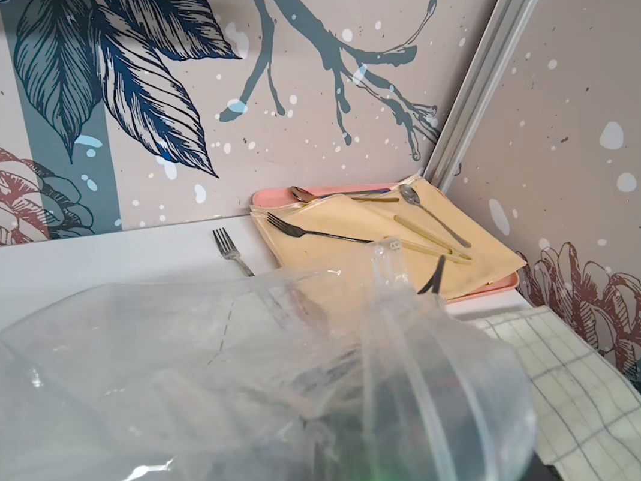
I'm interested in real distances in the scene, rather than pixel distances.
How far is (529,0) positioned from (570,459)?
0.583m

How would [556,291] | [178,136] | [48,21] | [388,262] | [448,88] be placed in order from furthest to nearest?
[448,88] → [556,291] → [388,262] → [178,136] → [48,21]

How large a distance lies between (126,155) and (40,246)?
0.147 meters

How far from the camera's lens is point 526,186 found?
674 mm

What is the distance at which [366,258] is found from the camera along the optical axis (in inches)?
23.23

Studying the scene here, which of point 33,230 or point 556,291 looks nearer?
point 33,230

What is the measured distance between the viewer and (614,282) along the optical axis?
57.9 cm

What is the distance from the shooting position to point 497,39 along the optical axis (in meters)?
0.659

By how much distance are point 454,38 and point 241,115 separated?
37.7 cm

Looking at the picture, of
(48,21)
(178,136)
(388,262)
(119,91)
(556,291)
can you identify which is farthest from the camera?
(556,291)

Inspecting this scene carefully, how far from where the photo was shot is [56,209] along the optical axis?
0.511 m

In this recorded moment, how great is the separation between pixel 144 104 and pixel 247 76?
5.39 inches

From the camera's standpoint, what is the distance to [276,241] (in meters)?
0.575

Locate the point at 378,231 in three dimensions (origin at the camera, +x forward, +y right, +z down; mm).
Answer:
(659, 93, -13)

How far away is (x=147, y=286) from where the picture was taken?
459 mm

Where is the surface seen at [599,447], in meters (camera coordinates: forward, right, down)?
(0.416, 0.285, 0.199)

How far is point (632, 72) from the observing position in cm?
52.7

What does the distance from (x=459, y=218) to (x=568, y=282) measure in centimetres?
19.3

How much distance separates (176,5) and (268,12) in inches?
4.42

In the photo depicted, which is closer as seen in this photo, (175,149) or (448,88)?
(175,149)

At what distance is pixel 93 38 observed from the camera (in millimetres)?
436

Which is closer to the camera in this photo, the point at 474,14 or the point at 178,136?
the point at 178,136

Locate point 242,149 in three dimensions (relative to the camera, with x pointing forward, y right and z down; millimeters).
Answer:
(602, -117, -127)
